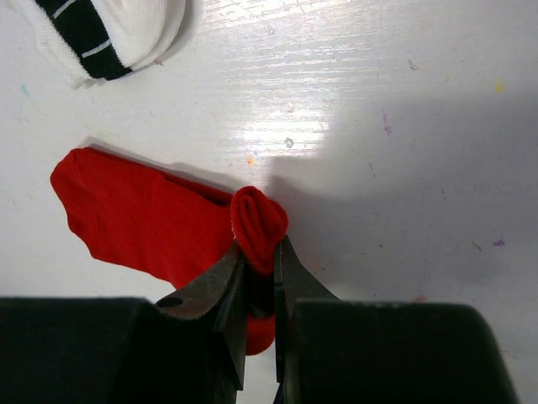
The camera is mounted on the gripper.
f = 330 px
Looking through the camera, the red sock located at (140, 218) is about 7.1 inches away.
